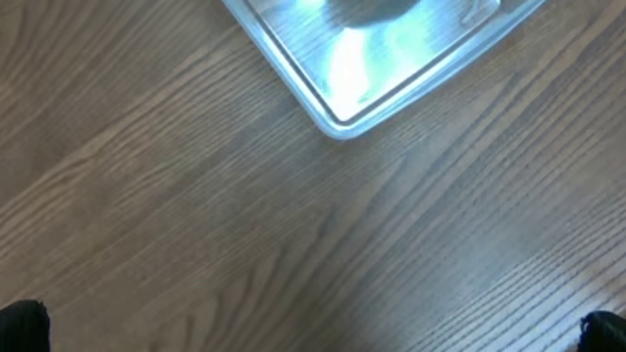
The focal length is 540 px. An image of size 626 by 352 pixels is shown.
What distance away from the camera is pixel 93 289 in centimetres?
44.4

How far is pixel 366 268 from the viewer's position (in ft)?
1.408

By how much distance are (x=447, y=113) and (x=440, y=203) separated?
0.070 m

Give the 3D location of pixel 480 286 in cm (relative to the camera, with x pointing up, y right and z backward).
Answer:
(-8.5, 13.0, -42.4)

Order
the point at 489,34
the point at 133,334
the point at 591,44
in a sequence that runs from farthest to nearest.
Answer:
the point at 133,334
the point at 591,44
the point at 489,34

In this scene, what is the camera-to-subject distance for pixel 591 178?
414 millimetres

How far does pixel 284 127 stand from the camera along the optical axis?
16.79 inches

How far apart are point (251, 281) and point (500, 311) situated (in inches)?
7.70

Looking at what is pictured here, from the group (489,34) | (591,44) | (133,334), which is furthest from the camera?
(133,334)

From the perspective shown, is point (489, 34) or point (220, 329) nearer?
point (489, 34)

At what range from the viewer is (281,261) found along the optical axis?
433 mm

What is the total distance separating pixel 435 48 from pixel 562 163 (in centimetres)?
13.2

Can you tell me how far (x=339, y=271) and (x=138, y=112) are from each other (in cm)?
20.5

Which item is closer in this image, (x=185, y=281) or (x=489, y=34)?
(x=489, y=34)

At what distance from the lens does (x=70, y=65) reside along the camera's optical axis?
43.3cm

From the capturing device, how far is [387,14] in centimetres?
41.5

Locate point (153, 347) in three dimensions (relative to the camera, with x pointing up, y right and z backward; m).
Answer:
(-0.137, -0.128, -0.444)

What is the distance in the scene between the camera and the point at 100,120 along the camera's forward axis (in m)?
0.435

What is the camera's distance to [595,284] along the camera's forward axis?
0.419 meters

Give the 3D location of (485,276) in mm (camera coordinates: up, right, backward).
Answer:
(-77, 134, -424)

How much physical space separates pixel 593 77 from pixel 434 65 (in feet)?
0.405

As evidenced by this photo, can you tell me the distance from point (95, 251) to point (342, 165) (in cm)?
21.2
